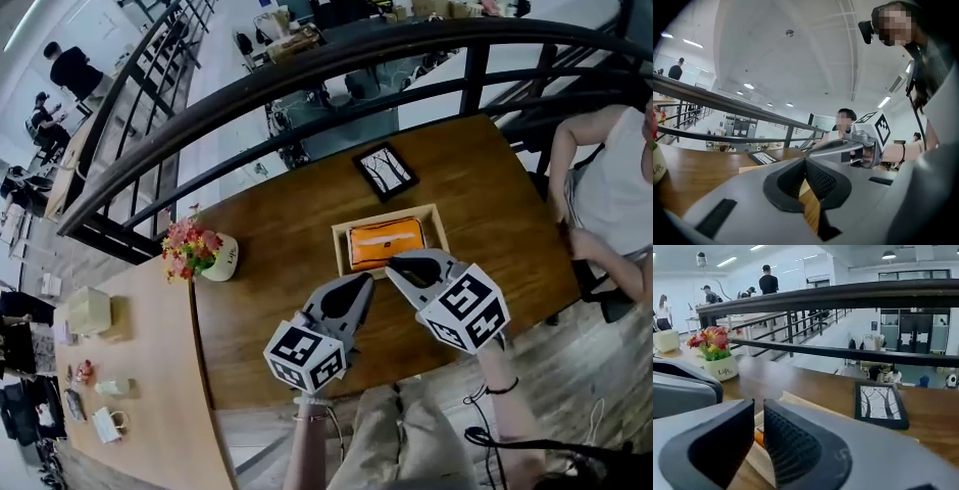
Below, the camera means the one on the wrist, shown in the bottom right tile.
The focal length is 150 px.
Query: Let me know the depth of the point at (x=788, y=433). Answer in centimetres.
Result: 8.7 centimetres
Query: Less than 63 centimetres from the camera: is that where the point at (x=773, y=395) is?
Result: Yes
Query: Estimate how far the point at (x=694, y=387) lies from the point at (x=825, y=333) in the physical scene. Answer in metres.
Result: 3.051 metres
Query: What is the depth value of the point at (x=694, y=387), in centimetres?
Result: 8.8 centimetres
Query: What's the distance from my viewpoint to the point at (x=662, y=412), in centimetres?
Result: 7.6 centimetres
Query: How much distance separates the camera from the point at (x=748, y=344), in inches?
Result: 26.4 inches
